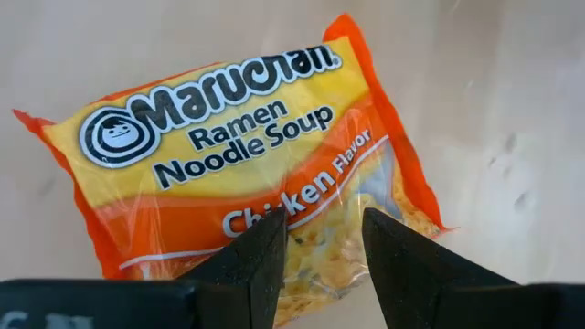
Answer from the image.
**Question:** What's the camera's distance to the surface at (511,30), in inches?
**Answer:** ~6.4 in.

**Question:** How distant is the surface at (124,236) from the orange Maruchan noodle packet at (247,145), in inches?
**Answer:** ~1.9 in.

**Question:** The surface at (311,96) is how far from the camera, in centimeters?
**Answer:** ~11.3 cm.

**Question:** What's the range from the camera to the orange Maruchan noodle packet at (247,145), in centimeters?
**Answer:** ~10.3 cm.

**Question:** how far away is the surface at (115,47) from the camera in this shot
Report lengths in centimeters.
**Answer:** ~11.4 cm.

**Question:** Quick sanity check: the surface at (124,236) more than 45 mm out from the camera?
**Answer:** Yes.

